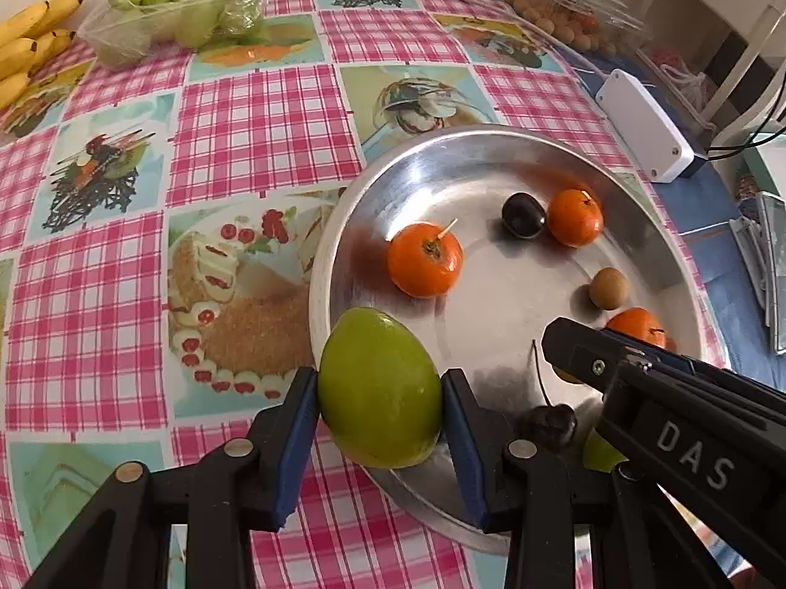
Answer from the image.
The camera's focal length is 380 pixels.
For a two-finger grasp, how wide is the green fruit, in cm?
4 centimeters.
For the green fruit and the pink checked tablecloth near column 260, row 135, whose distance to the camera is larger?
The pink checked tablecloth.
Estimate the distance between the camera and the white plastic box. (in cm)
25 centimeters.
